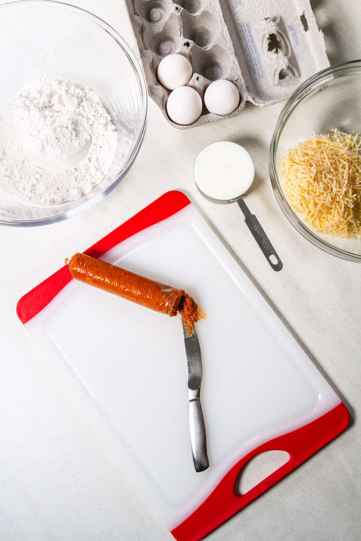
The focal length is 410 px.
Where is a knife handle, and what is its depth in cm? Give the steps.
Position in the image: (198, 435)
Edge pixels: (194, 398), (201, 471)
Size in pixels = √((201 - 194)² + (471 - 398)²) = 73 px
Real size ≈ 9.5 cm
Depth = focal length · real size / size in pixels = 410 · 9.5 / 73 = 53.4 cm
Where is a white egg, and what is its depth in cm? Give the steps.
Position in the image: (184, 105)
Edge pixels: (182, 125), (186, 86)
Size in pixels = √((186 - 182)² + (125 - 86)²) = 39 px
Real size ≈ 4.9 cm
Depth = focal length · real size / size in pixels = 410 · 4.9 / 39 = 51.5 cm
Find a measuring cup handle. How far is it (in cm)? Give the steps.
Position in the image: (263, 241)
Edge pixels: (248, 214), (279, 270)
Size in pixels = √((279 - 248)² + (270 - 214)²) = 64 px
Real size ≈ 8.6 cm
Depth = focal length · real size / size in pixels = 410 · 8.6 / 64 = 55.1 cm
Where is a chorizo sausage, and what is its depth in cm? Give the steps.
Position in the image: (126, 284)
Edge pixels: (66, 261), (182, 303)
Size in pixels = √((182 - 66)² + (303 - 261)²) = 123 px
Real size ≈ 15.5 cm
Depth = focal length · real size / size in pixels = 410 · 15.5 / 123 = 51.7 cm
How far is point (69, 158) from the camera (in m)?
0.527
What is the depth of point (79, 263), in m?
0.527
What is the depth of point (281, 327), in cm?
55.4
